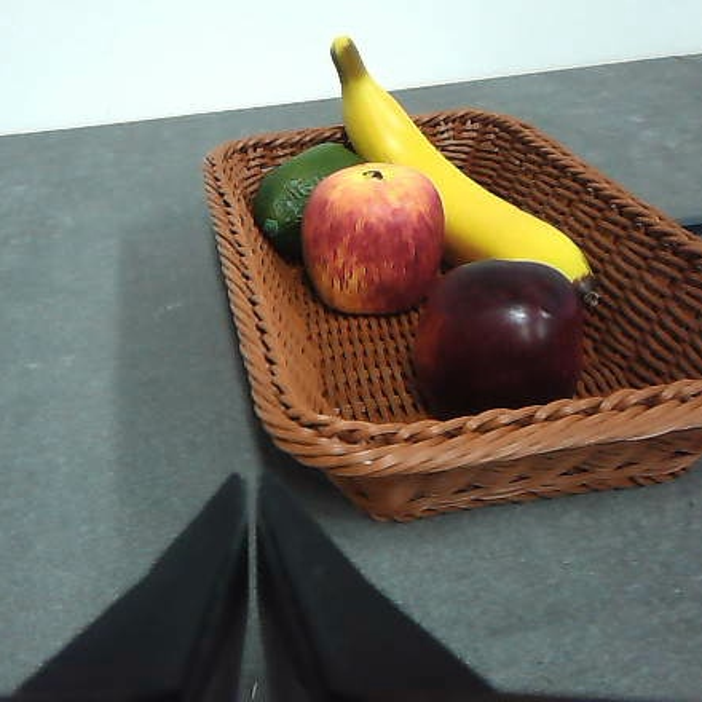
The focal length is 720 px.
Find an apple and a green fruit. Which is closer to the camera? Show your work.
Apple: at (374, 214), depth ≈ 32.6 cm
Green fruit: at (281, 198), depth ≈ 39.0 cm
Compare the depths: 32.6 < 39.0
Closer to the camera: apple
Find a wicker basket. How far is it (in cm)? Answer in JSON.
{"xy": [664, 390], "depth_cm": 22.1}
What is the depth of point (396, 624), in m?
0.077
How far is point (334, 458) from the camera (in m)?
0.213
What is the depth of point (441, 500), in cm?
25.0
